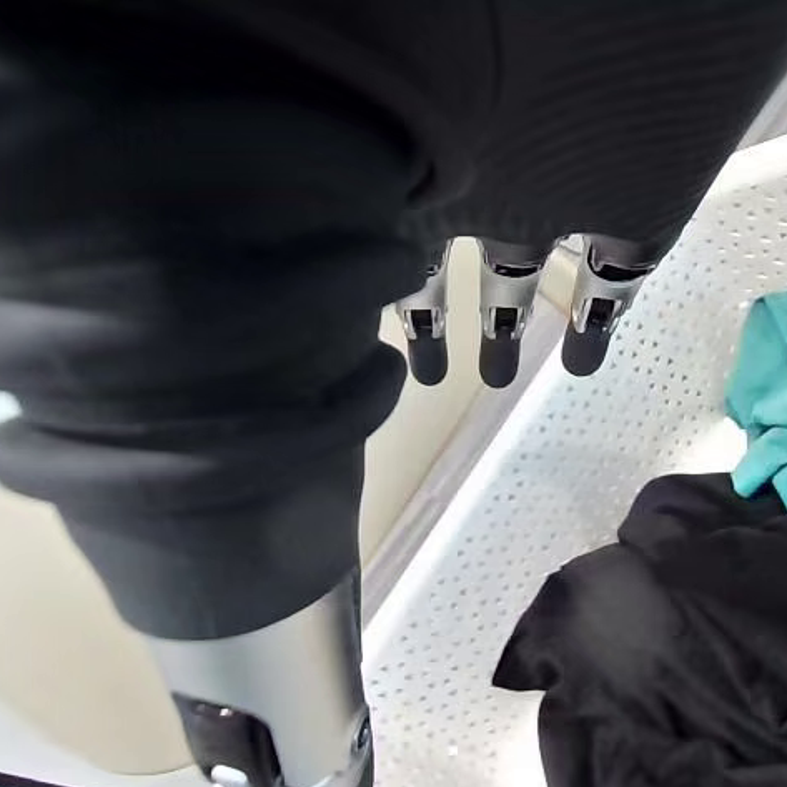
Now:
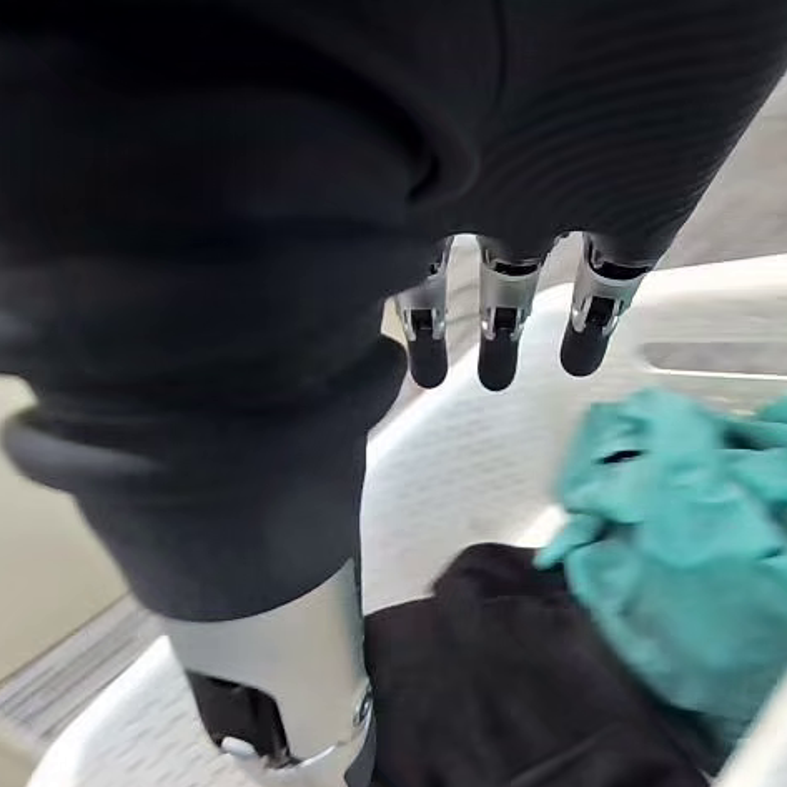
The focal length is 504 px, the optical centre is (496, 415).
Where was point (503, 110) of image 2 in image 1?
on the gripper
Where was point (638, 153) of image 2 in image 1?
on the gripper
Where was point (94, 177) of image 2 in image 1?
on the gripper
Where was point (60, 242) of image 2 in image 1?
on the gripper
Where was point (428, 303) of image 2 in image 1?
on the gripper
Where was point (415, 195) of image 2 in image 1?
on the gripper
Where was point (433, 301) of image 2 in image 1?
on the gripper
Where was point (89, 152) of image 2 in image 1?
on the gripper
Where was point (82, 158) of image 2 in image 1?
on the gripper
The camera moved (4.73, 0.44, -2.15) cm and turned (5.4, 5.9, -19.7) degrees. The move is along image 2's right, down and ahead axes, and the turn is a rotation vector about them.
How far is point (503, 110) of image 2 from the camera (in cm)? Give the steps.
In image 1: it moves with the camera, so can't triangulate
Depth by eye ≈ 4.8 cm
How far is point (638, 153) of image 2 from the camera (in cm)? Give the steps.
In image 1: it moves with the camera, so can't triangulate
Depth by eye ≈ 6.1 cm
